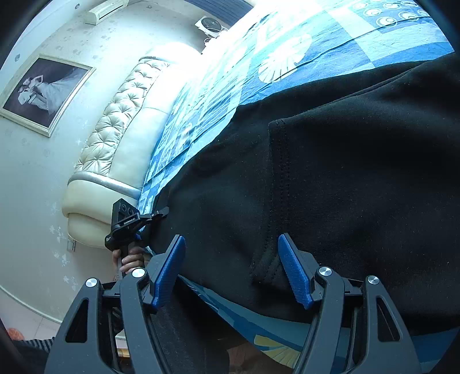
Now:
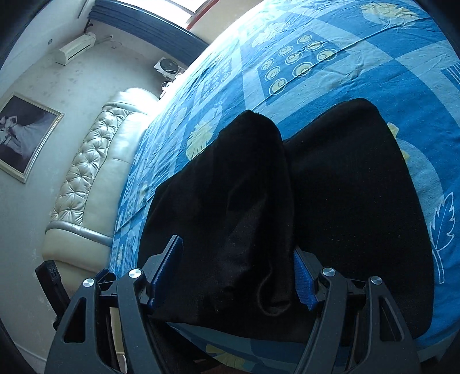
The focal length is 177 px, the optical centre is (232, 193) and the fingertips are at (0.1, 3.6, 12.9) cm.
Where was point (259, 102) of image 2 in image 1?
[368, 30]
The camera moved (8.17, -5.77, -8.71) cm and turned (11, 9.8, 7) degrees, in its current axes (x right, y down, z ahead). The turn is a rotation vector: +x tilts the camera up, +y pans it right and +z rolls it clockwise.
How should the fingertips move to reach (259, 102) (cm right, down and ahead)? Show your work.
Match in image 1: (368, 30)
Lens distortion: too large to triangulate
Estimated depth: about 23.9 cm
Right of the camera: about 4.0 cm
Down from the camera: about -13.6 cm
From the fingertips = (right, down, depth) - fingertips = (4.0, -13.6, 23.9) - (0.1, 3.6, 12.9) = (3.9, -17.2, 11.0) cm
Between the fingers? no
